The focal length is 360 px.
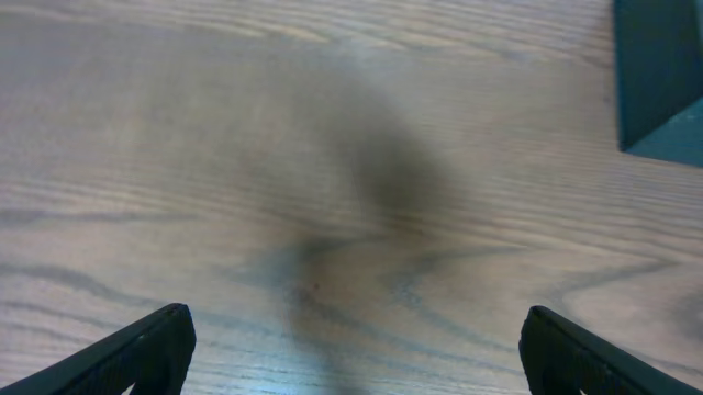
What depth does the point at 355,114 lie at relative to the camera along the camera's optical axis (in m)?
0.305

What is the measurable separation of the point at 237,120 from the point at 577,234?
11.29 inches

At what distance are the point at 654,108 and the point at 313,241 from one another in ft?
0.910

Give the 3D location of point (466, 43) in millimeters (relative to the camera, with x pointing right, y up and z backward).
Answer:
(106, 147, -336)

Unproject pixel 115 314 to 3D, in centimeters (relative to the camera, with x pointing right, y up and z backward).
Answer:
(-16.5, -8.0, -24.5)

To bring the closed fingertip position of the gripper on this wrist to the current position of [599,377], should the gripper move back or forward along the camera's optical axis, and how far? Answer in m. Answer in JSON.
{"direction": "back", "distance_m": 0.031}

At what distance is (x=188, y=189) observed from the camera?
0.914 ft

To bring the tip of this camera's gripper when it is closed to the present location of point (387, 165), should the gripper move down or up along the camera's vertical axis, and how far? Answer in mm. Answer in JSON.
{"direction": "up", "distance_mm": 60}

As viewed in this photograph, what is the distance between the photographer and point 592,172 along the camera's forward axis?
290mm

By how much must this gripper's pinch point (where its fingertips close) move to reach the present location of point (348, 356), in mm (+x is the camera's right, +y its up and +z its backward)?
(-3, -72, -143)

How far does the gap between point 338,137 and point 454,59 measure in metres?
0.134

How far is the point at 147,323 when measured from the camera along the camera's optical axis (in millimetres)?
80

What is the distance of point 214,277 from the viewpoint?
0.255 meters

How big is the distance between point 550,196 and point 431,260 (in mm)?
112

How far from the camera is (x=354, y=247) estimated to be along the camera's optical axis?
265 millimetres

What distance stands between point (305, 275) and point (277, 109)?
145 mm

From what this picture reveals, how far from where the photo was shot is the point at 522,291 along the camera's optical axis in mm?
256

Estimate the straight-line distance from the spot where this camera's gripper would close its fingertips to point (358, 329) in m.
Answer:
0.160

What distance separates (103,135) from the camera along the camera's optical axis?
0.294 metres

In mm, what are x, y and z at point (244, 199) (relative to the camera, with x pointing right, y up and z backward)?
(-85, -1, -277)

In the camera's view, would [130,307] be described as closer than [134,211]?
Yes

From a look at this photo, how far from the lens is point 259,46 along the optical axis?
32.9 centimetres

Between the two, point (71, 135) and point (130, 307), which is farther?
point (71, 135)

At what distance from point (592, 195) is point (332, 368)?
240mm

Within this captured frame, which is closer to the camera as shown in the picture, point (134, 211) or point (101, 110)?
point (134, 211)
